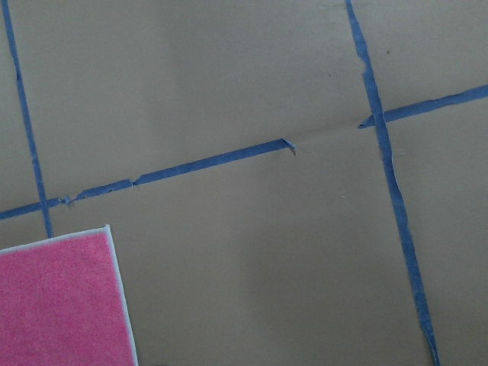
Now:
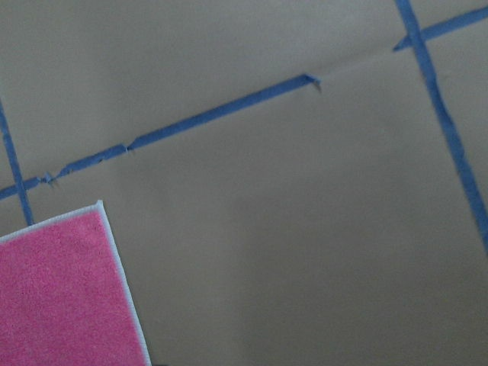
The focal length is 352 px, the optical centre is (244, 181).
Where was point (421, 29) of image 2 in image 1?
[384, 111]
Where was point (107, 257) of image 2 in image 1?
[109, 272]
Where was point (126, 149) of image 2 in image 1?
[132, 183]
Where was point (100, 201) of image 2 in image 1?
[108, 226]
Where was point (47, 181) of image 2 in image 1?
[66, 202]
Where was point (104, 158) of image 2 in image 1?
[113, 189]
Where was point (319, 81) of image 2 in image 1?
[294, 147]
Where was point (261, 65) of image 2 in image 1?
[248, 127]
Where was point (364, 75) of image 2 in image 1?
[332, 146]
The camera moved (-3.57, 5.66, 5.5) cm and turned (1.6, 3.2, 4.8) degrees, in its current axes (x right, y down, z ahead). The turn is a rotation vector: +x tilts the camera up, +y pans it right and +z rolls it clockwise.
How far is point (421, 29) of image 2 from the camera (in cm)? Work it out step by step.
Same point in image 1: (384, 111)
Lens distortion: small
With the camera's turn undone = (384, 111) rotated by (-1.6, -3.2, -4.8) degrees = (355, 112)
Parallax in y = 112 - 29 = 83 px
Pixels from centre = 112 - 181 = -69 px
Depth = (focal length * move down - pixels from centre * move ahead) / parallax = (352 * 5.66 - (-69) * 5.5) / 83 = (1992.32 - (-379.5)) / 83 = 2371.82 / 83 = 28.6 cm
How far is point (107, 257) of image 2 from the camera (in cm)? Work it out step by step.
Same point in image 1: (109, 272)
Lens distortion: small
With the camera's turn undone = (109, 272) rotated by (-1.6, -3.2, -4.8) degrees = (94, 297)
Parallax in y = 297 - 257 = 40 px
Pixels from centre = 297 - 181 = 116 px
Depth = (focal length * move down - pixels from centre * move ahead) / parallax = (352 * 5.66 - 116 * 5.5) / 40 = (1992.32 - 638) / 40 = 1354.32 / 40 = 33.9 cm
